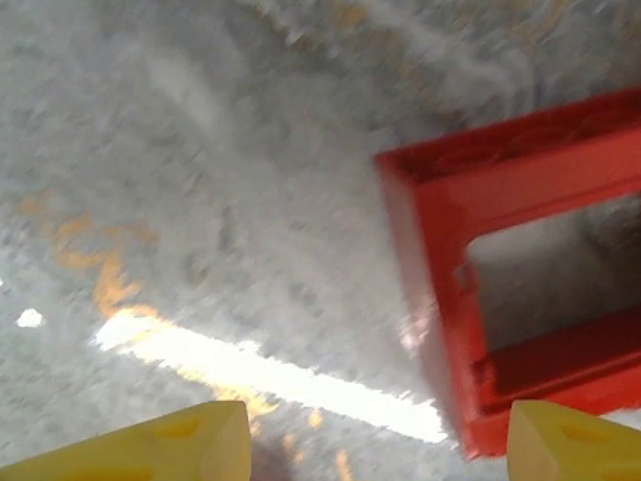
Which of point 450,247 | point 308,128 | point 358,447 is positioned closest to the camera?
point 450,247

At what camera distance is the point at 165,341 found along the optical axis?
0.453ft

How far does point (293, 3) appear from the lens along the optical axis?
0.118 metres

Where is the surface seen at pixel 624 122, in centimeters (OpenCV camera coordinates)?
(5.8, -2.2, 11.0)

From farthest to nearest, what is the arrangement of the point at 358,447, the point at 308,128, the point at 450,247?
the point at 358,447, the point at 308,128, the point at 450,247

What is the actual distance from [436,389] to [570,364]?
3.0 cm

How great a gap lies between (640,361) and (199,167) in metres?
0.098

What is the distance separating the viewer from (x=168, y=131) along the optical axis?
0.405 feet

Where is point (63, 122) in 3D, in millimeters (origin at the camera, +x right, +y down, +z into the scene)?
(-50, -23, 121)

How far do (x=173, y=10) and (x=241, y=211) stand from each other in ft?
0.139

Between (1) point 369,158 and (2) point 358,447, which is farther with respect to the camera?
(2) point 358,447

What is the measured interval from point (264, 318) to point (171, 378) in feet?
0.082

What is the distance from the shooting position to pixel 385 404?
150mm

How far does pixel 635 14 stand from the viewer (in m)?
0.126

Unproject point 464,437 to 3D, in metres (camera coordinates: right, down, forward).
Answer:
(0.028, 0.039, 0.119)

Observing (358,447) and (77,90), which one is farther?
(358,447)

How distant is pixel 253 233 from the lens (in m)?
0.132

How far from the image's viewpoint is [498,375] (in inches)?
5.17

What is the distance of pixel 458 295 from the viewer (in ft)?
0.354

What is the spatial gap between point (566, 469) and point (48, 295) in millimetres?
107

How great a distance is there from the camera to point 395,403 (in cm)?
15.0

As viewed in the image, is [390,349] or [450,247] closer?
[450,247]

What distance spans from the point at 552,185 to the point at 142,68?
0.264 ft
